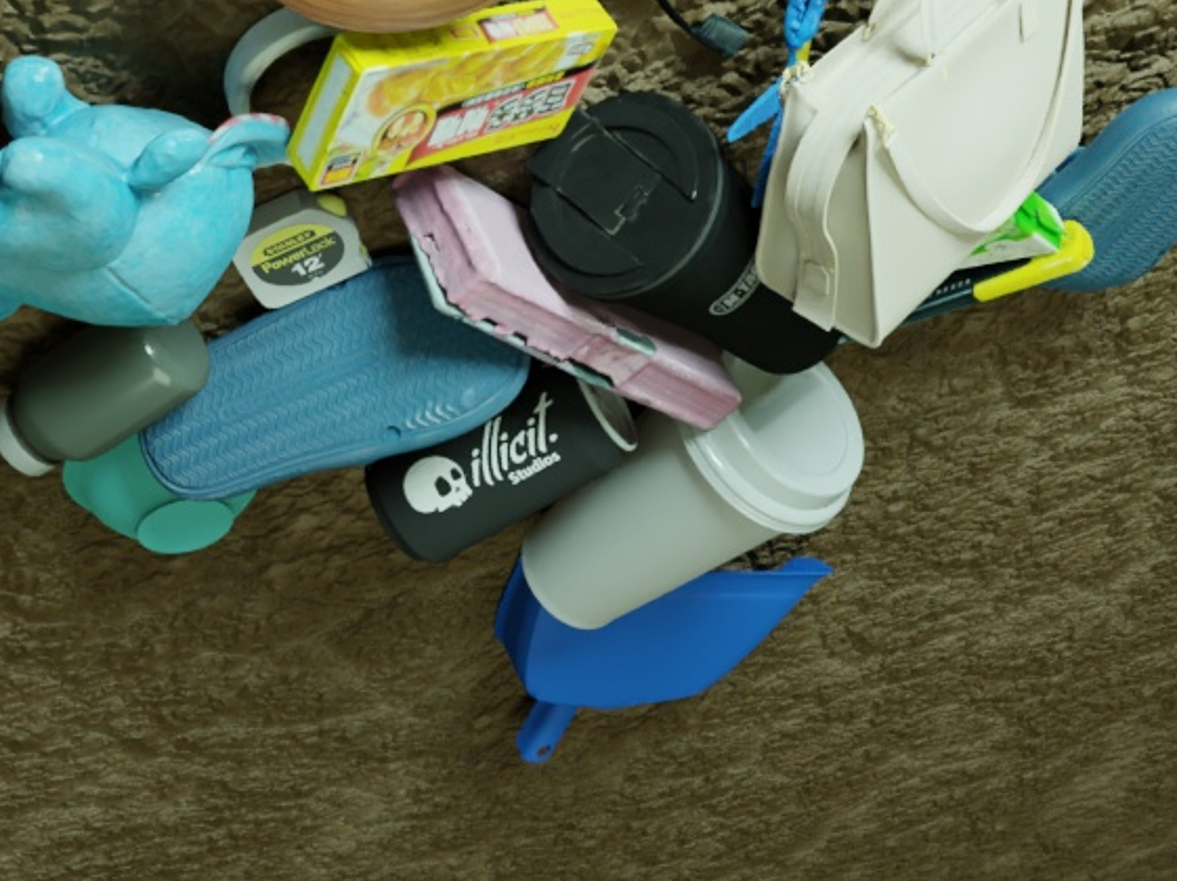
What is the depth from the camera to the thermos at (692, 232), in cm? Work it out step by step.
Opposite edges: (617, 93), (783, 374)
Actual span across the line of sight ≈ 17.2 cm
Span in the image = sqrt((783 - 617)^2 + (374 - 93)^2) = 326 px
Focal length ≈ 1930 px
Depth = focal length * actual span / span in the image = 1930 * 17.2 / 326 = 101.8 cm
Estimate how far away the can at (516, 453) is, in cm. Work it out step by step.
Opposite edges: (388, 534), (621, 398)
Actual span across the line of sight ≈ 15.7 cm
Span in the image = sqrt((621 - 388)^2 + (534 - 398)^2) = 270 px
Depth = focal length * actual span / span in the image = 1930 * 15.7 / 270 = 112.2 cm
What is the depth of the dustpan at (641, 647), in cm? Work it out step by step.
Opposite edges: (507, 581), (830, 573)
Actual span across the line of sight ≈ 23.7 cm
Span in the image = sqrt((830 - 507)^2 + (581 - 573)^2) = 323 px
Depth = focal length * actual span / span in the image = 1930 * 23.7 / 323 = 141.6 cm
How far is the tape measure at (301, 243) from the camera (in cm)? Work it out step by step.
Opposite edges: (236, 271), (352, 220)
Actual span across the line of sight ≈ 6.4 cm
Span in the image = sqrt((352 - 236)^2 + (271 - 220)^2) = 127 px
Depth = focal length * actual span / span in the image = 1930 * 6.4 / 127 = 97.3 cm
